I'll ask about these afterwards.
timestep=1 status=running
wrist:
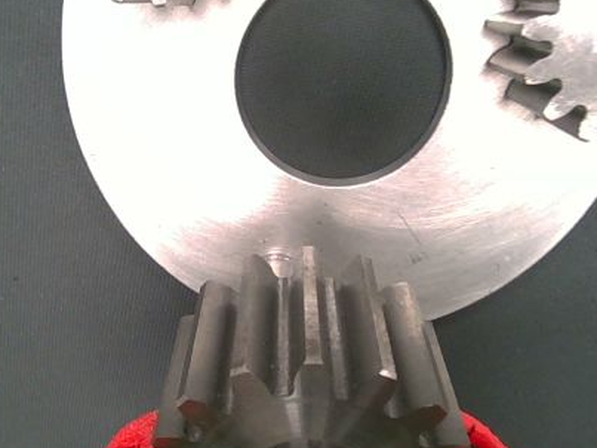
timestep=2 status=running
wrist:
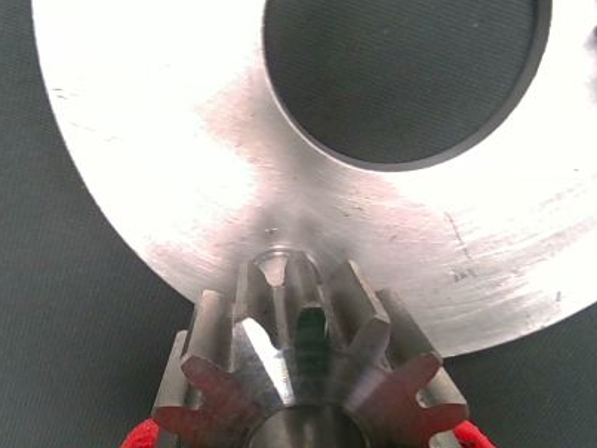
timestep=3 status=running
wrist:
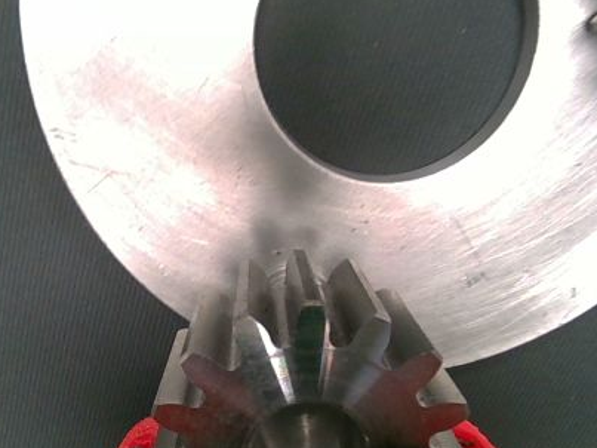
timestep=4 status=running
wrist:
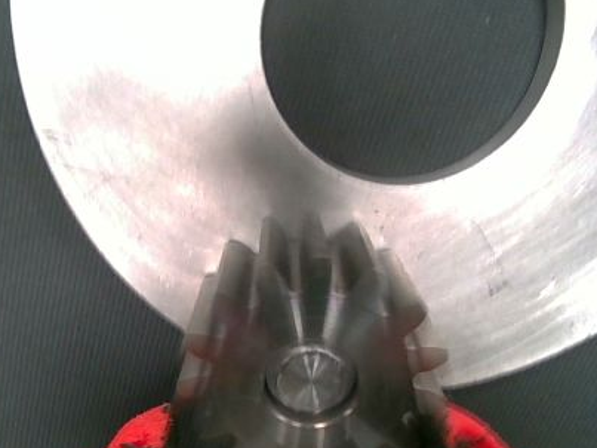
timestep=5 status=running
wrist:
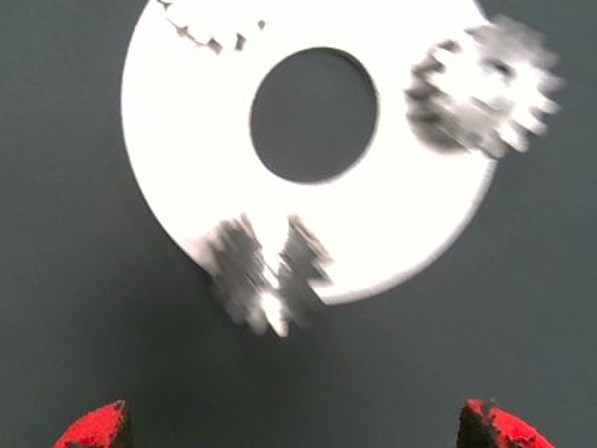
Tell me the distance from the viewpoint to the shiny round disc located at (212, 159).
0.205 m.
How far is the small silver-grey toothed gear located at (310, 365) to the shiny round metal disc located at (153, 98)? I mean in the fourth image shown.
0.055 m.
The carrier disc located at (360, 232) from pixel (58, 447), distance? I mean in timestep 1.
0.132 m.
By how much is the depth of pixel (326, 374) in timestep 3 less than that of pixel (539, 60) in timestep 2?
0.044 m.
